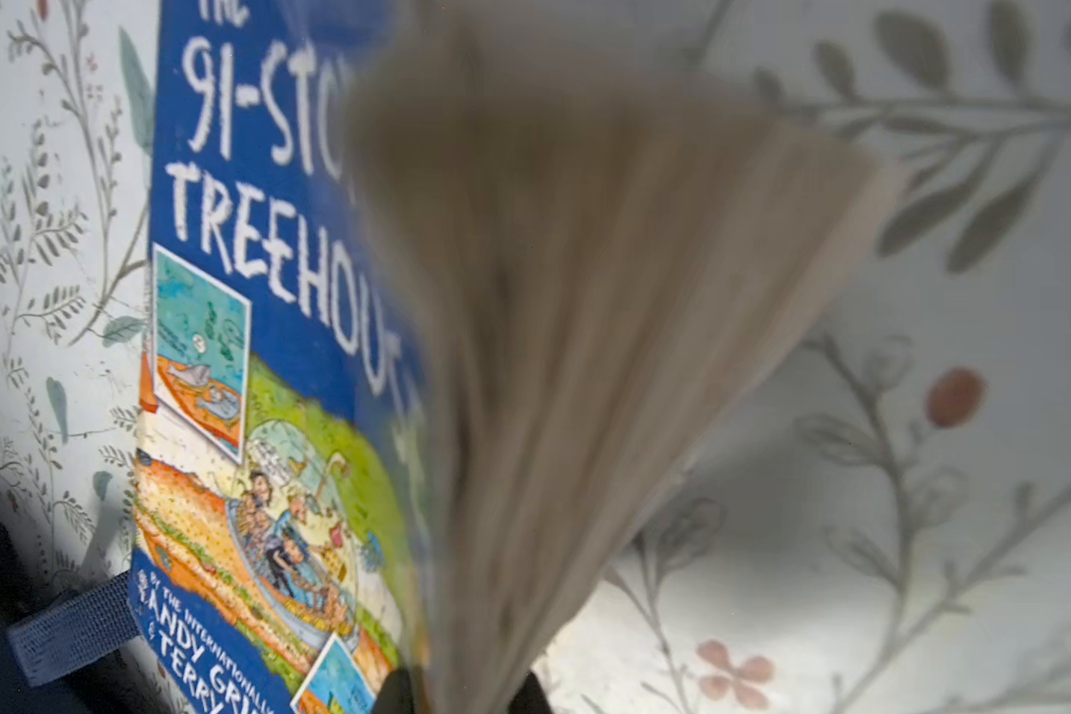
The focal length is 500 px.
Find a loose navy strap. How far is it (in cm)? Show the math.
Position in the image: (72, 627)
Edges: (64, 598), (94, 662)
Span in the image = √((94 − 64)² + (662 − 598)²) = 71 px
Actual span ≈ 2.9 cm
Distance = focal length × actual span / span in the image = 500 × 2.9 / 71 = 20.4 cm
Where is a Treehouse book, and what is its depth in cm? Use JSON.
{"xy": [270, 411], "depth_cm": 11.1}
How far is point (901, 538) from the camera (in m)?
0.079
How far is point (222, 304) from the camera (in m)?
0.111
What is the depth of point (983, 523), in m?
0.073
